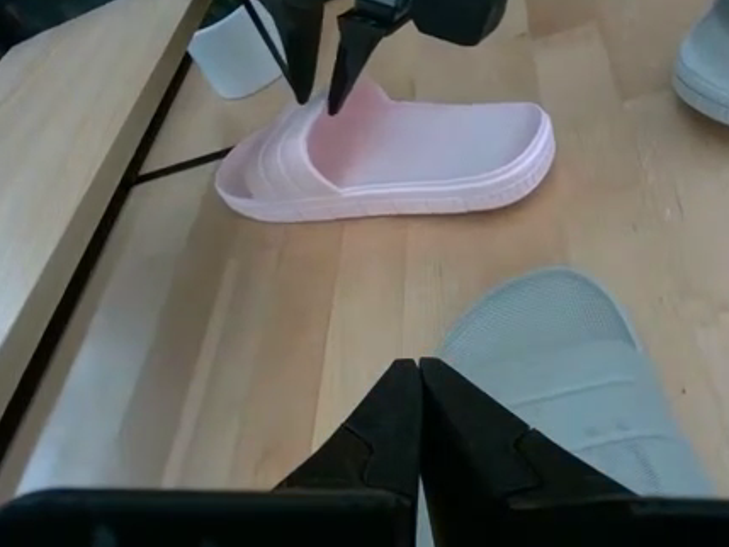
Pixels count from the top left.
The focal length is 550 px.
<question>What depth would a depth sensor at the camera report for the spot at (x=454, y=174)?</question>
<answer>About 33.6 centimetres</answer>
<question>From this vantage point, how far off is the spot at (x=719, y=228)?</question>
<answer>About 27.2 centimetres</answer>
<question>How far away does the spot at (x=260, y=383) sit from the point where this was shot?</question>
<answer>About 32.9 centimetres</answer>
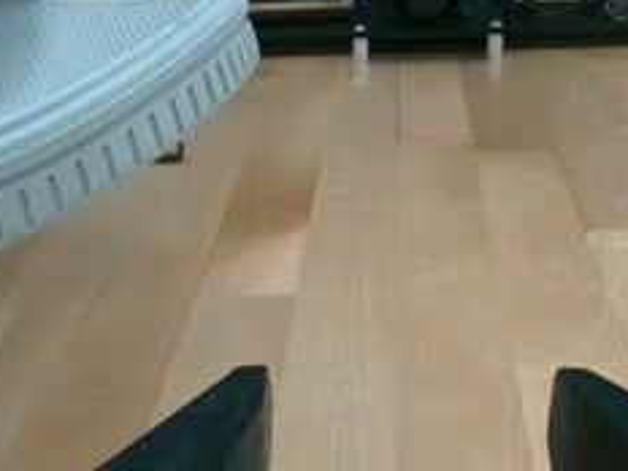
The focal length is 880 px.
<question>What depth would a depth sensor at the camera report for the spot at (x=285, y=342)?</question>
<answer>About 38.0 centimetres</answer>
<question>From this vantage point, how far off is the spot at (x=361, y=25)?</question>
<answer>About 72.2 centimetres</answer>
<question>How far away does the spot at (x=247, y=380) sit from the point where this was shot?</question>
<answer>About 9.7 centimetres</answer>
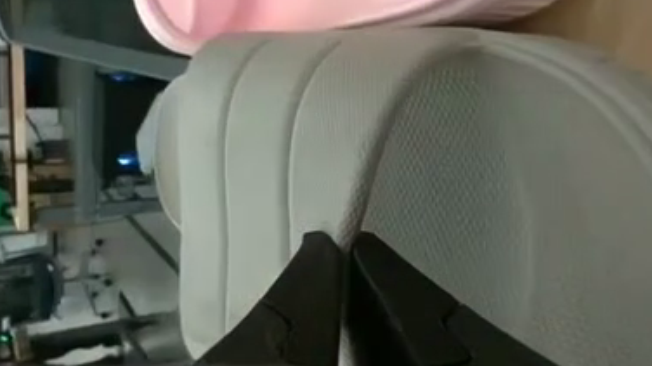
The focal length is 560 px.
<question>What depth would a depth sensor at the camera report for the spot at (x=26, y=110)?</question>
<answer>About 271.1 centimetres</answer>
<question>From this vantage point, how far off is the spot at (x=489, y=351)?</question>
<answer>About 6.4 centimetres</answer>
<question>How far away does the spot at (x=68, y=309) sit from the point where this was shot?</question>
<answer>About 375.4 centimetres</answer>
